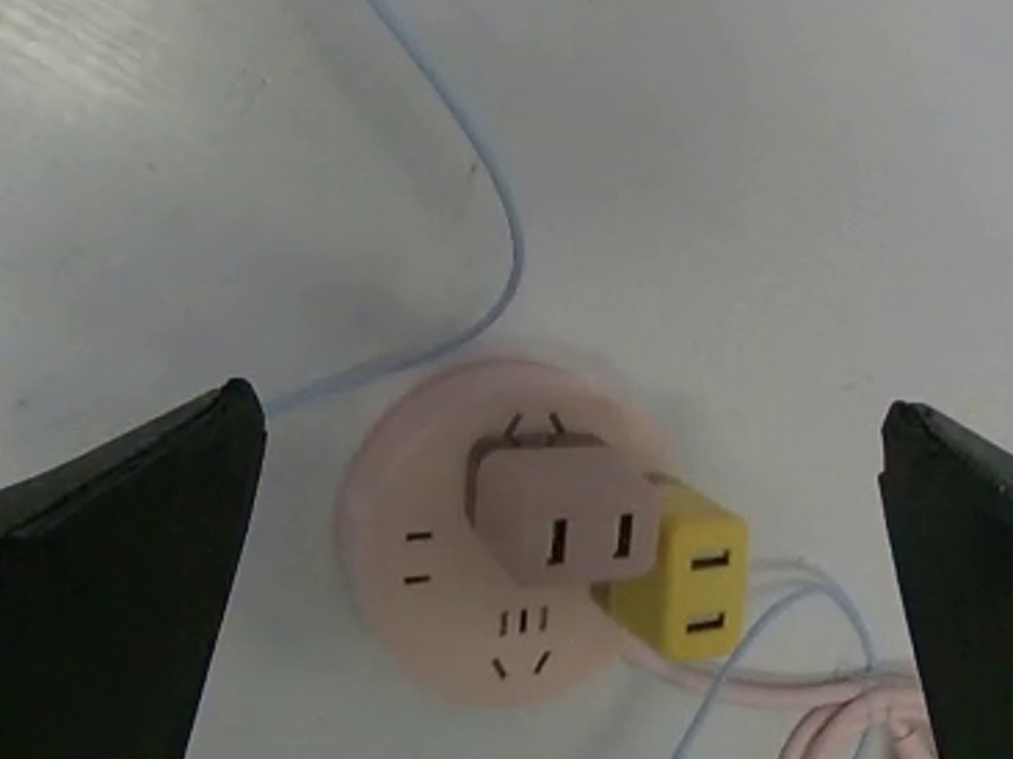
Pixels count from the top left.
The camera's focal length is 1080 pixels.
(1) How wide is the plug at [564, 506] where the fingers would close on it?
Options: 52mm | 258mm | 152mm | 89mm
Solution: 52mm
(2) Can you estimate how far the yellow adapter at [680, 608] is from the plug at [564, 506]?
Options: 108mm | 72mm | 48mm | 163mm
Solution: 48mm
